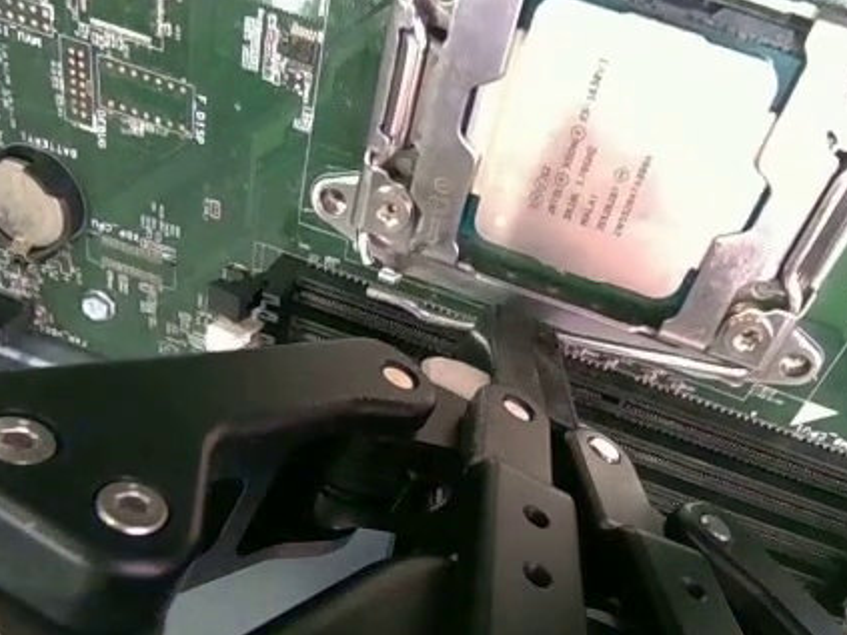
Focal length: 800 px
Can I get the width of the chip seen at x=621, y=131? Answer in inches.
1.9 inches

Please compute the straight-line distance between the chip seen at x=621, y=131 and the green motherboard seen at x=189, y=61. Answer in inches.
3.2 inches

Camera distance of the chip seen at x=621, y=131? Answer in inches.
5.0 inches

